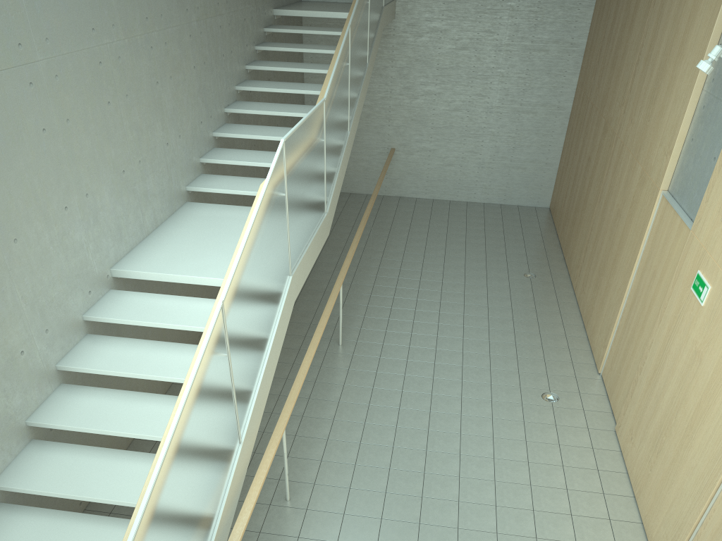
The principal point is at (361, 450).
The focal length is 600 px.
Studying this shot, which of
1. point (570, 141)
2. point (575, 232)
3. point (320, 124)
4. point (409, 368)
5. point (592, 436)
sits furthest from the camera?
point (570, 141)

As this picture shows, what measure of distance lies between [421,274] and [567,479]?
4558mm

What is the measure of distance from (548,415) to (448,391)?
3.56ft

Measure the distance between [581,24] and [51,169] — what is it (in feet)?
30.3

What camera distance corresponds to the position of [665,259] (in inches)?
210

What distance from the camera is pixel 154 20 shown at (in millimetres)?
5282

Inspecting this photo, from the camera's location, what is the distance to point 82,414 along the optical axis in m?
4.25

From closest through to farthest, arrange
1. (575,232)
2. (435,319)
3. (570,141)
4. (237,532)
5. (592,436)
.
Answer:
1. (237,532)
2. (592,436)
3. (435,319)
4. (575,232)
5. (570,141)

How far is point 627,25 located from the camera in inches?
291

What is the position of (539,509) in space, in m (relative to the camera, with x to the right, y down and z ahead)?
(1.55, 0.52, 5.21)

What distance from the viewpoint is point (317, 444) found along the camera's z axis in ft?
19.1

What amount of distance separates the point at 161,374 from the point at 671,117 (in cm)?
513

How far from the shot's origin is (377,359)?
277 inches

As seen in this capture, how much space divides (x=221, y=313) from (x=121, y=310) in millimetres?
1849

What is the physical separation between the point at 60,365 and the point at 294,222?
211 cm

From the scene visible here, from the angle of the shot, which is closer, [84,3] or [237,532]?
[237,532]

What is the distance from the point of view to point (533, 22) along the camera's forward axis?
966 cm

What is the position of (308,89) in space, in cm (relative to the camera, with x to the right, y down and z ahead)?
(-65, -444, 737)

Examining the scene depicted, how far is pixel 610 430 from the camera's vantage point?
611 centimetres

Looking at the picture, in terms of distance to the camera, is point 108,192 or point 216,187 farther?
point 216,187

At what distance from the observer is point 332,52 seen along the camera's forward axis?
7.84m

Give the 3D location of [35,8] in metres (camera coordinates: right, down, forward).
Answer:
(-2.07, -2.81, 3.81)

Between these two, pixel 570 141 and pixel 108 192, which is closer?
pixel 108 192
